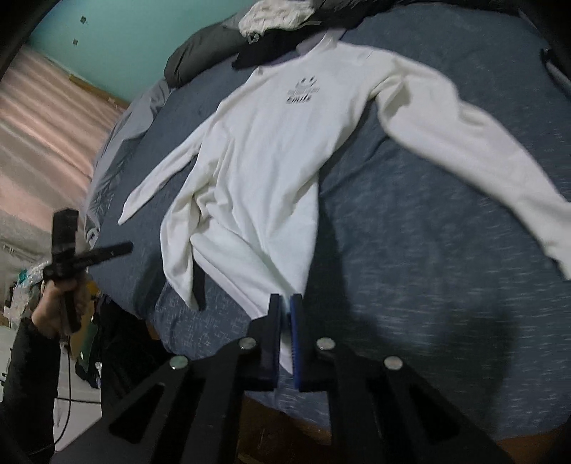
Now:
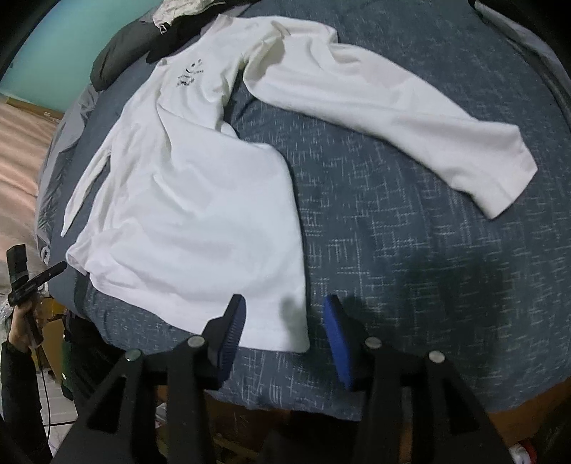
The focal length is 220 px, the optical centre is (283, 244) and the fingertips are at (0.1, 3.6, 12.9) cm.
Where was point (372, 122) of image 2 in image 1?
[505, 194]
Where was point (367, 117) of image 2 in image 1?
[502, 188]
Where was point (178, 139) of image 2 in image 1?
[294, 155]
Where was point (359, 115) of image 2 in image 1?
[496, 185]
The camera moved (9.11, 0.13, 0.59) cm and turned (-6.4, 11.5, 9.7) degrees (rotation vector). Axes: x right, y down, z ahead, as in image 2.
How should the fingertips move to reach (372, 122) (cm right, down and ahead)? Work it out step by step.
Same point in image 1: (505, 194)
Lens distortion: too large to triangulate
Estimated depth: about 13.8 cm
Right of the camera: about 6.7 cm
Down from the camera: about -9.2 cm
From the fingertips = (right, down, depth) - fingertips = (6.7, -9.2, 13.8) - (0.1, 3.6, 12.9) = (6.6, -12.8, 0.9) cm
Is that point where the fingertips would close? no
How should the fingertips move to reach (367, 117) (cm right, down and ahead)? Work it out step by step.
Same point in image 1: (502, 188)
Lens distortion: too large to triangulate
Estimated depth: about 13.9 cm
Right of the camera: about 6.4 cm
Down from the camera: about -9.7 cm
From the fingertips = (right, down, depth) - fingertips = (6.4, -9.7, 13.9) - (0.1, 3.6, 12.9) = (6.3, -13.3, 1.0) cm
Is that point where the fingertips would close? no
